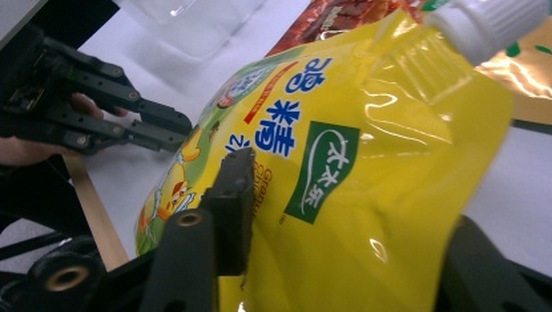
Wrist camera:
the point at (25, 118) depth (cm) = 18
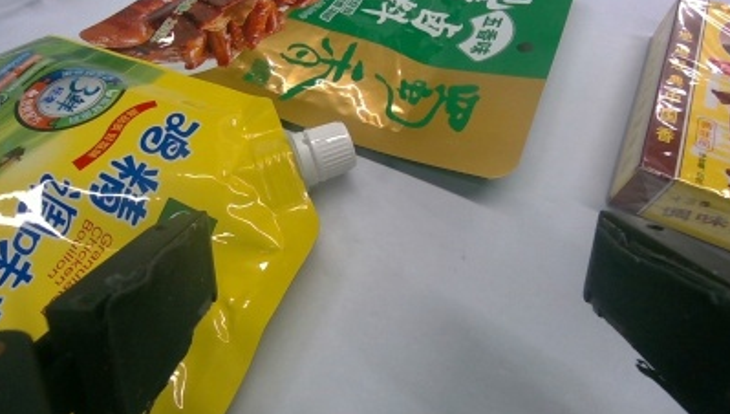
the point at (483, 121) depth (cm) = 16
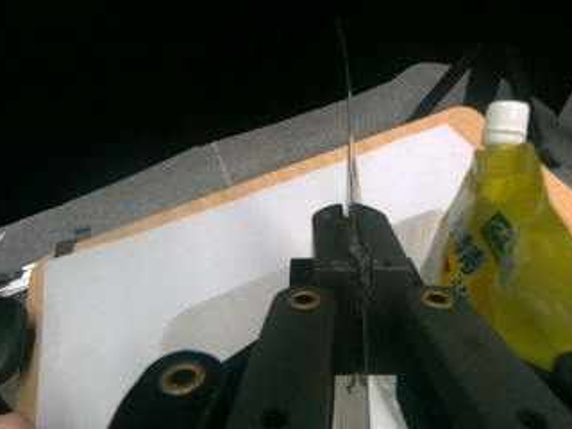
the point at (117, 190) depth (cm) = 144
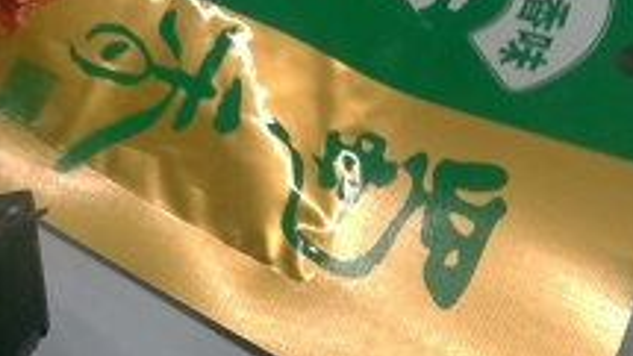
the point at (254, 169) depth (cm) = 13
